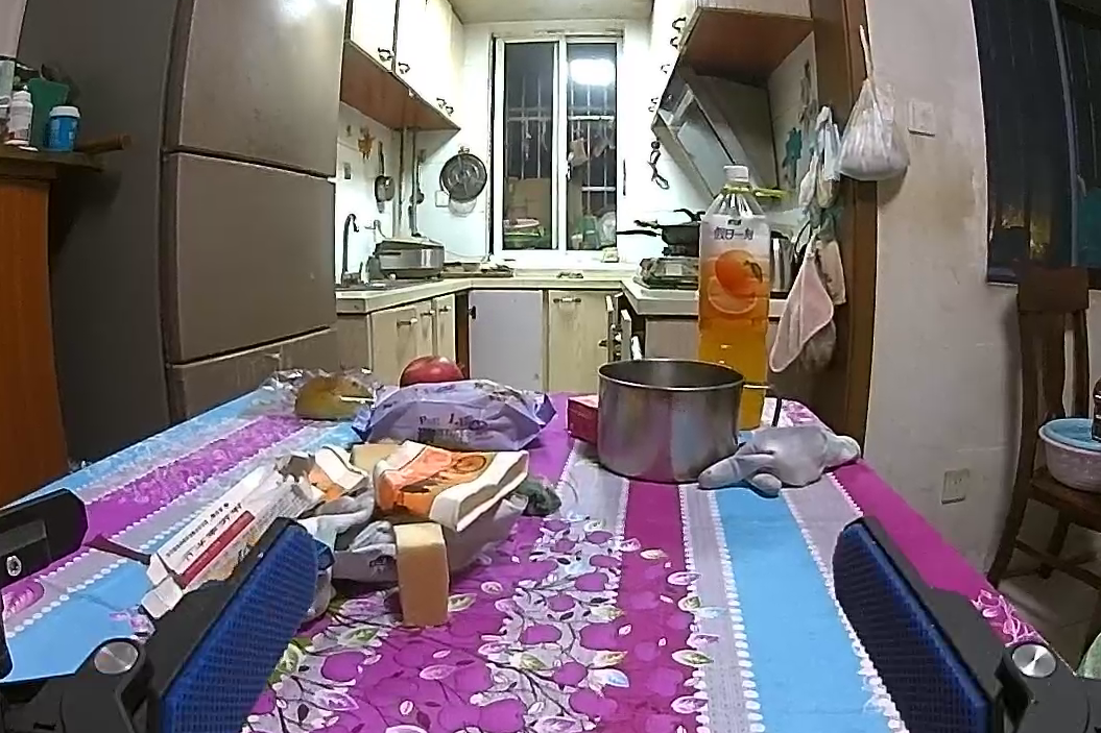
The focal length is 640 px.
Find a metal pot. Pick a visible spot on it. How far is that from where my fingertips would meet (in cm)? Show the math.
Where the fingertips would meet: at (580, 515), depth ~ 12.9 cm
Metal pot: at (666, 411), depth ~ 54.3 cm
Ahead = object depth - fingertip depth = 54.3 - 12.9 = 41.4 cm
Right of the fingertips ~ 7.7 cm
Down from the fingertips ~ 2.5 cm
Straight-line distance = sqrt(ahead**2 + right**2 + down**2) = sqrt(41.4**2 + 7.7**2 + 2.5**2) = 42.2 cm
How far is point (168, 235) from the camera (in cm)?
86.6
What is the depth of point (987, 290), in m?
1.464
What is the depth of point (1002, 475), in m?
1.514
